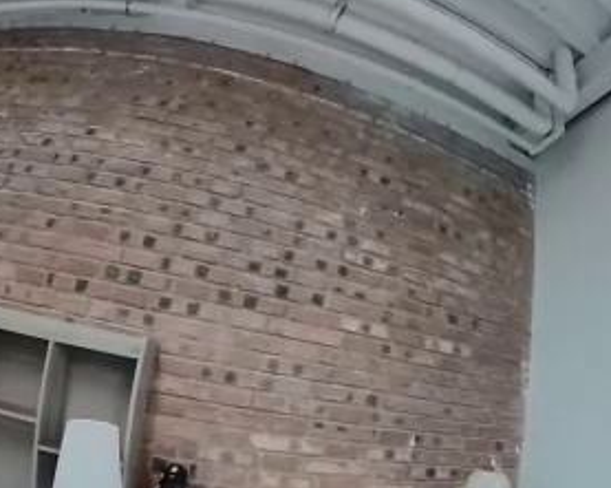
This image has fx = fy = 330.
<question>Is the surface at 479,385 less than 3000 mm from the camera?</question>
<answer>Yes</answer>
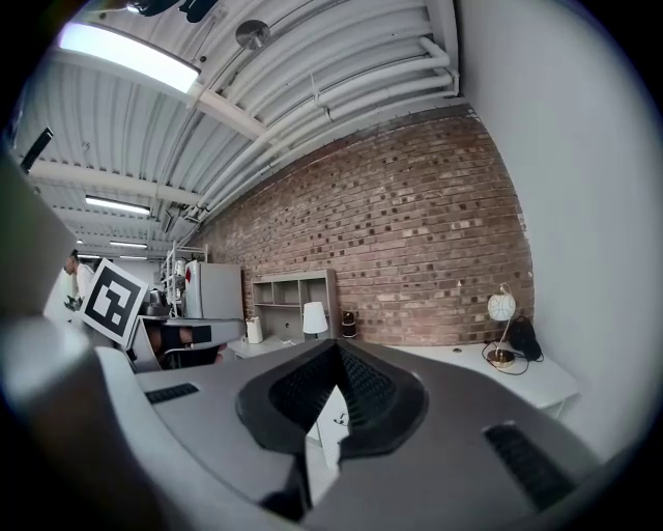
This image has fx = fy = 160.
<question>Is the surface at 372,142 less than 700 mm from the camera?</question>
<answer>No</answer>
